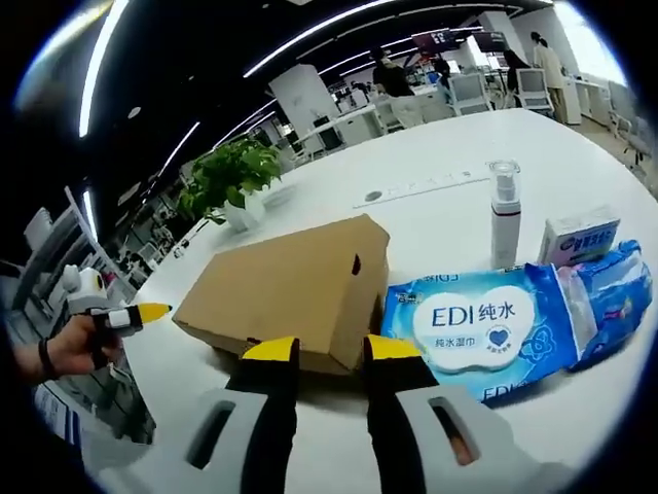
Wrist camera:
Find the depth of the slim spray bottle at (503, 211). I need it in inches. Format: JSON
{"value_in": 5.6}
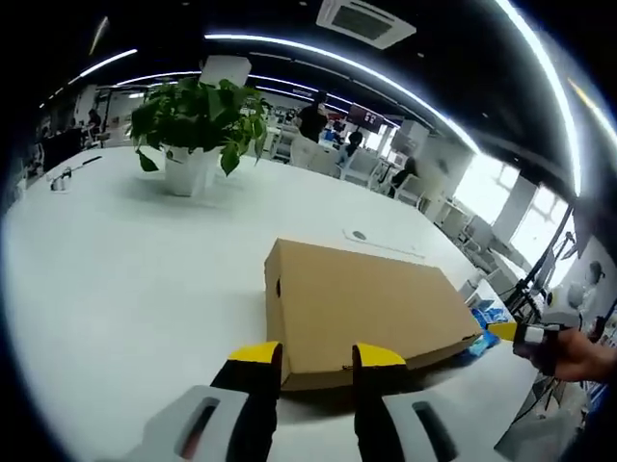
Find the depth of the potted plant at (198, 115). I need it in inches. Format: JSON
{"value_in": 10.6}
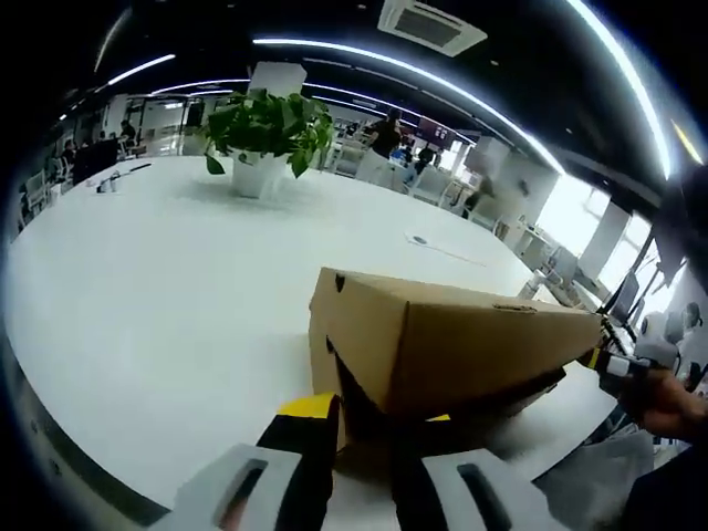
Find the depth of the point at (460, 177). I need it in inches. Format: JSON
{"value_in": 127.6}
